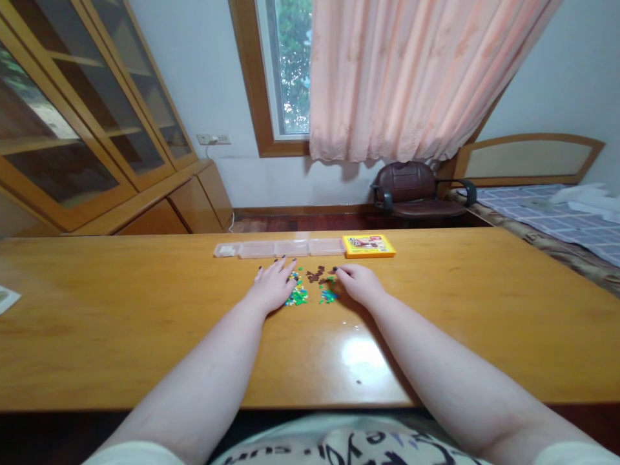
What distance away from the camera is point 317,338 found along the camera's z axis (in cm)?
36.8

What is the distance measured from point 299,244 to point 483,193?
5.605 feet

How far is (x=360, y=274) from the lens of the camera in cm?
39.8

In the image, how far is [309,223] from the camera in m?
1.90

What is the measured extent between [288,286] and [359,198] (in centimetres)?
164.9

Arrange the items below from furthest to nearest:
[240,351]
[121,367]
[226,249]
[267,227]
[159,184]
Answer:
[267,227], [159,184], [226,249], [121,367], [240,351]

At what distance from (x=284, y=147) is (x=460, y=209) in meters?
1.40

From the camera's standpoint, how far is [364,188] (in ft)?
5.97

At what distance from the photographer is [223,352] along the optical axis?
0.898 ft

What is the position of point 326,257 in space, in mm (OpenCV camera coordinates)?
(44, 90, 547)

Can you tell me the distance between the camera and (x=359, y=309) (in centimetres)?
41.1

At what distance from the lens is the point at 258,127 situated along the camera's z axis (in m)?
1.42

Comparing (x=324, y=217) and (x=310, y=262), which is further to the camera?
(x=324, y=217)

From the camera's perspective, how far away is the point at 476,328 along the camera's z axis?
1.177ft

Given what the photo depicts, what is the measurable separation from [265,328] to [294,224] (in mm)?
1543

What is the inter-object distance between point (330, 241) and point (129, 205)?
2.915 ft

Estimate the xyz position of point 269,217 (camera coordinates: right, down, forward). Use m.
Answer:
(-0.406, -0.201, 1.985)

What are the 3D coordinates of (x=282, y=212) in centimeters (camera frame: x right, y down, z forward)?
(-27.7, -25.8, 197.7)

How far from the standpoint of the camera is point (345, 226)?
1.81 meters

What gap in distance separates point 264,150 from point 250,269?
141.1 cm

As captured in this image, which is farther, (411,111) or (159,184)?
(411,111)

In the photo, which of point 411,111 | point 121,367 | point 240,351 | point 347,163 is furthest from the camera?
point 347,163

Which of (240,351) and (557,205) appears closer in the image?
(240,351)
